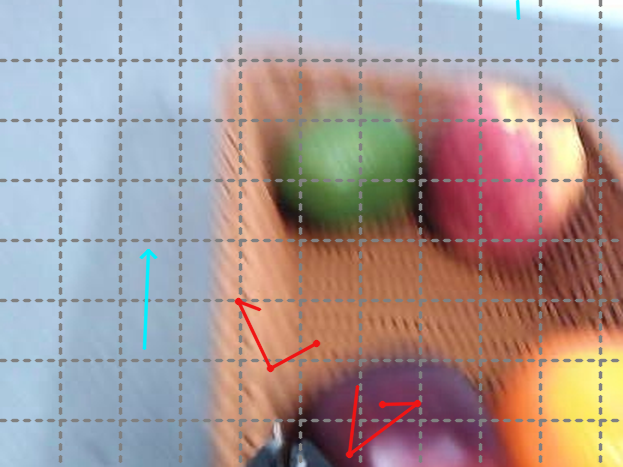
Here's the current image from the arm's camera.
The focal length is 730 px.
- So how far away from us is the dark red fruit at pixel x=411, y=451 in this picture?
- That's 201 mm.
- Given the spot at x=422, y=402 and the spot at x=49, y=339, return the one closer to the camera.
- The spot at x=422, y=402 is nearer the lens.
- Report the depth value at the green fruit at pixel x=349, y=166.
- It's 336 mm away.
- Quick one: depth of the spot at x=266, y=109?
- 387 mm.
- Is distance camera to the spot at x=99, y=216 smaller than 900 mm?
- yep
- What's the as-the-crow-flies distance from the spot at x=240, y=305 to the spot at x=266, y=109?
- ~172 mm
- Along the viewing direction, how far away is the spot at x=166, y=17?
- Depth: 575 mm.
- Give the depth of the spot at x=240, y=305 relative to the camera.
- That's 239 mm.
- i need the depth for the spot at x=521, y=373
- Depth: 253 mm.
